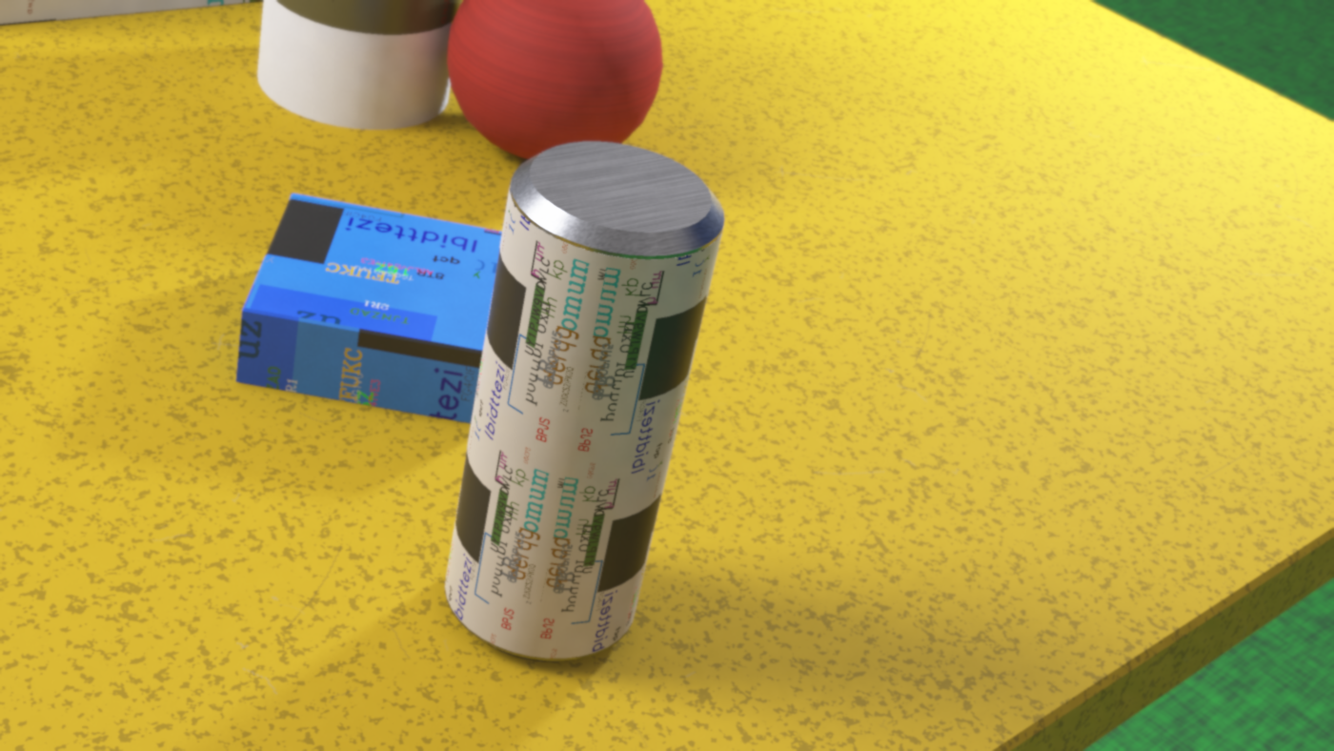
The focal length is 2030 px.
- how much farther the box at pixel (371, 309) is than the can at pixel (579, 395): 131 mm
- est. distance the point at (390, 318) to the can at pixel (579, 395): 145 mm
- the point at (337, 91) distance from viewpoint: 775 mm
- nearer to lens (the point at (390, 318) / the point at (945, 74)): The point at (390, 318)
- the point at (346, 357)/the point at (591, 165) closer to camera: The point at (591, 165)
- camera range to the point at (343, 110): 779 mm
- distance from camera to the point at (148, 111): 764 mm
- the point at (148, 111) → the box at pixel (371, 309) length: 190 mm
